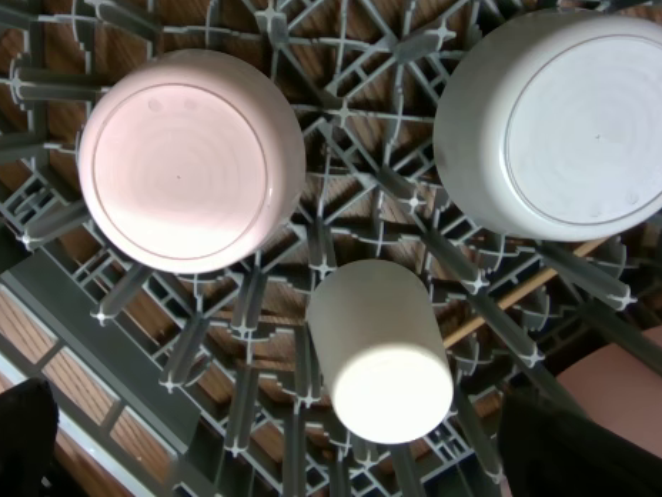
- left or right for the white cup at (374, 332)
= right
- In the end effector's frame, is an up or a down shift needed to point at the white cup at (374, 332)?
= down
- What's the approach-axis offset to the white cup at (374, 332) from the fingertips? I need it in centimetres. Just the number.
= 10.5
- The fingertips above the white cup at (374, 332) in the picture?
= no
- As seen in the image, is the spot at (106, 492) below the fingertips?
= yes
